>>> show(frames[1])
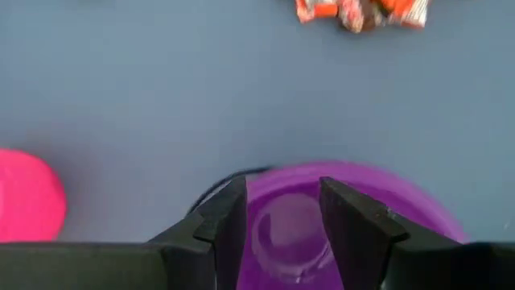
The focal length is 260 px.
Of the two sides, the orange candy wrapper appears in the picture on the right.
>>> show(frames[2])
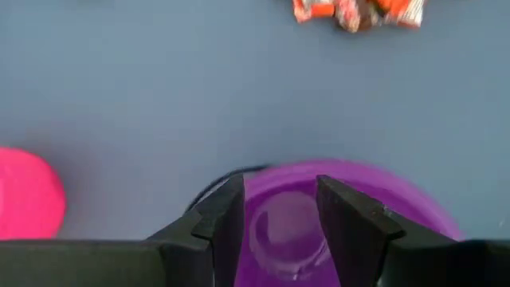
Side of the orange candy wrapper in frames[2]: right.
